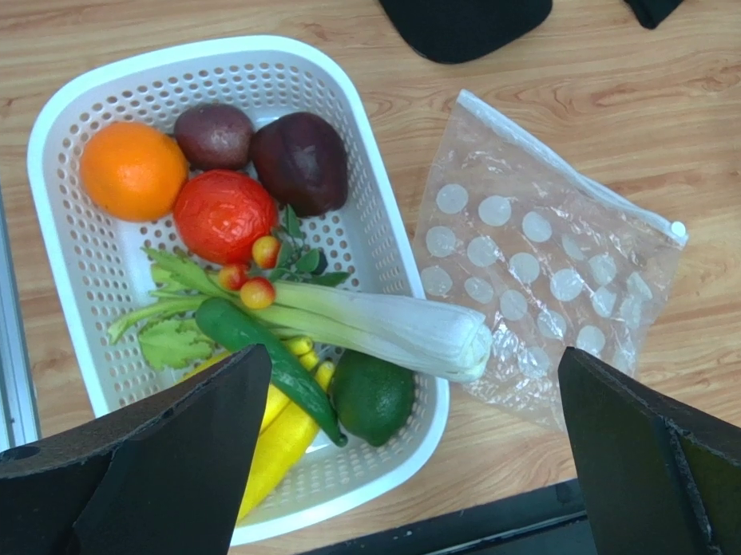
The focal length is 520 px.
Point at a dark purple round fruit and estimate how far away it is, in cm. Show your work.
Position in the image: (298, 150)
Edges: (284, 116), (320, 215)
Span in the image = √((320 − 284)² + (215 − 116)²) = 105 px
True span ≈ 8.0 cm
Depth = focal length × true span / span in the image = 520 × 8.0 / 105 = 39.6 cm
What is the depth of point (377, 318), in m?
0.36
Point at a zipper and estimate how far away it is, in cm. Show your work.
Position in the image: (507, 128)
Edges: (457, 99), (687, 241)
Span in the image = √((687 − 457)² + (241 − 99)²) = 270 px
True span ≈ 27.0 cm
Depth = focal length × true span / span in the image = 520 × 27.0 / 270 = 52.0 cm
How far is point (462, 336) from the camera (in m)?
0.33
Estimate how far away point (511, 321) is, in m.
0.49
